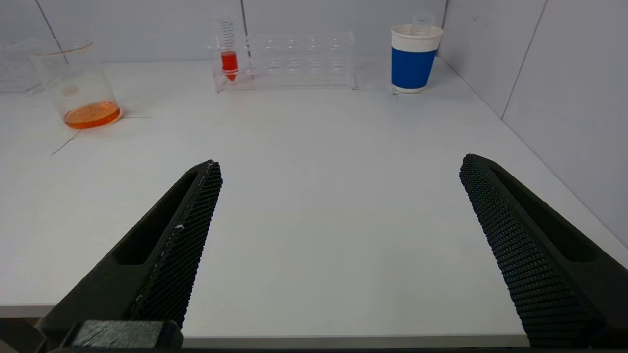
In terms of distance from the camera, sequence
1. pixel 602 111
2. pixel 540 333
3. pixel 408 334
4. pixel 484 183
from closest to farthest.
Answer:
pixel 540 333
pixel 484 183
pixel 408 334
pixel 602 111

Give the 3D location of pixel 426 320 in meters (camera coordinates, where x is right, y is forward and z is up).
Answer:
(0.077, 0.224, -0.099)

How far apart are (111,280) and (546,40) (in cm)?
45.5

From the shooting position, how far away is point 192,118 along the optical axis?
471mm

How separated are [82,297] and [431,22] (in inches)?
28.44

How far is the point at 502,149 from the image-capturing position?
0.39 meters

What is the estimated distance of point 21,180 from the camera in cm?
36.2

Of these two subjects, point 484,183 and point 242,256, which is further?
point 242,256

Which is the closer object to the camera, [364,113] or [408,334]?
[408,334]

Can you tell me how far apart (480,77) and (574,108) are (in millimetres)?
211

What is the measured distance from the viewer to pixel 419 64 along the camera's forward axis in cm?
48.7

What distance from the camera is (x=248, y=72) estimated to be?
0.54 m

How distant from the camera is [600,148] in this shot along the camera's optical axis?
11.60 inches

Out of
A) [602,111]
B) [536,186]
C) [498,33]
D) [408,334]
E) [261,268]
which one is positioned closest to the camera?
[408,334]

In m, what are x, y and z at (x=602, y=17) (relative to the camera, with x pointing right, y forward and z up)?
(0.259, 0.288, 0.148)

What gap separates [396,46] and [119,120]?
43.0 cm

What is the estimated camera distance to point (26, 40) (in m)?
0.67

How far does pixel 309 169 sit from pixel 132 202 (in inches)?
7.48

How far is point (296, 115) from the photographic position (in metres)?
0.47

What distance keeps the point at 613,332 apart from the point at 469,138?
0.39 m

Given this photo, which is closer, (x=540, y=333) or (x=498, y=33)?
(x=540, y=333)

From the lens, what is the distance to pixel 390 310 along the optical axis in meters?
0.23

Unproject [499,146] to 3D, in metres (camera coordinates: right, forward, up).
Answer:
(0.230, 0.399, 0.043)
